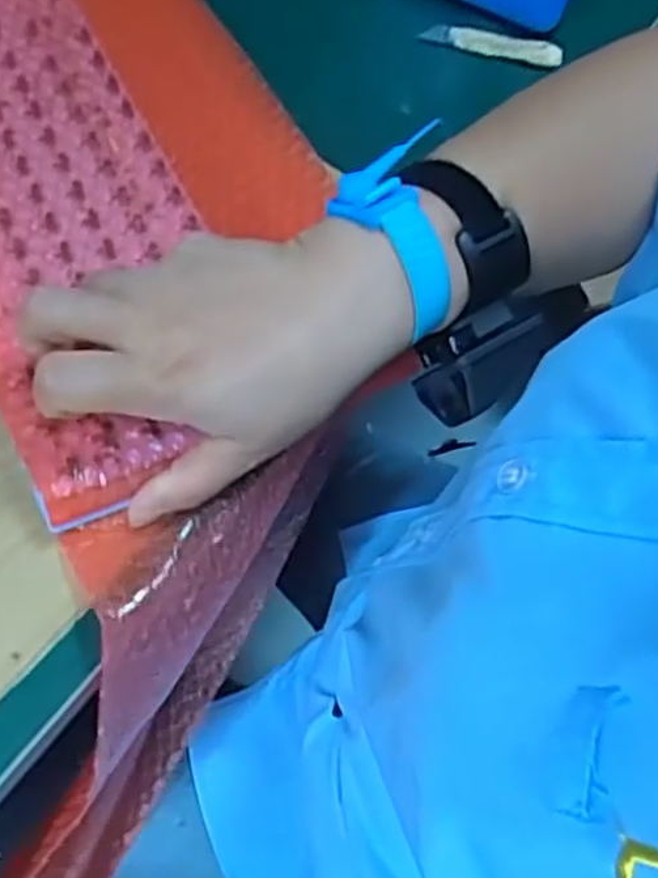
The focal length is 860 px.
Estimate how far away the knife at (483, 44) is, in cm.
54.6
